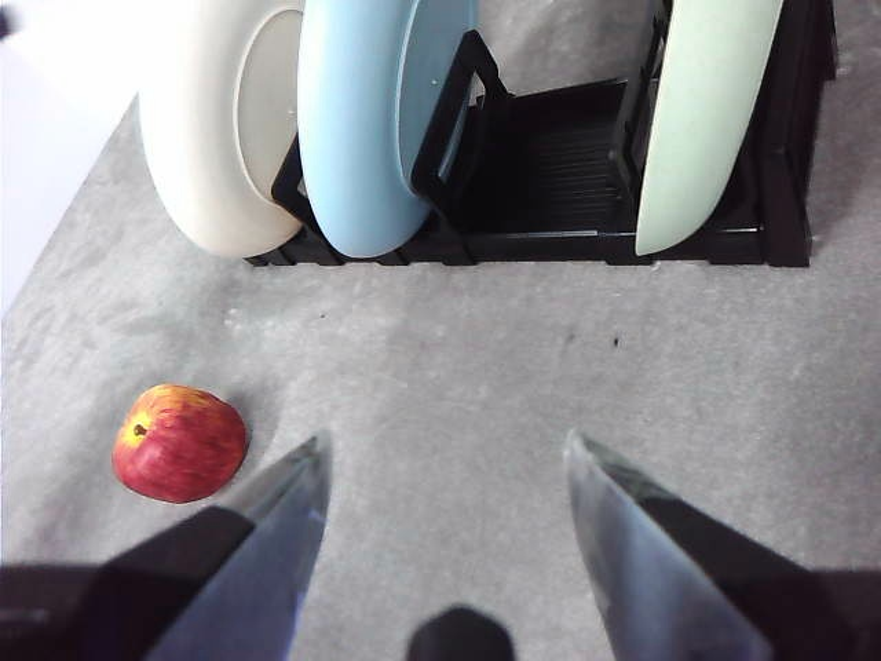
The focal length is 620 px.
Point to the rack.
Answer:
551,181
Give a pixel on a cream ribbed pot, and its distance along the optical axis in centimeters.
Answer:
not found
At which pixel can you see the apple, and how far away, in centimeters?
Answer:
176,441, 36.9 cm
